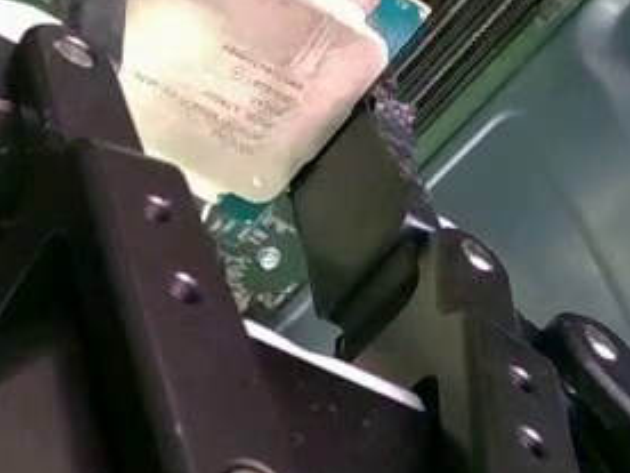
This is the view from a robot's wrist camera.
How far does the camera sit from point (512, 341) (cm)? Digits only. 10.7
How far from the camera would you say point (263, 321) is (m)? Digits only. 0.320
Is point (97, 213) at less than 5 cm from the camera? No
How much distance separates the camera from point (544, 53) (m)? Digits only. 0.260
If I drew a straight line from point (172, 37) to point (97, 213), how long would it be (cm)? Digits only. 6.4
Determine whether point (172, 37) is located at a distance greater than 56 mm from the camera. Yes
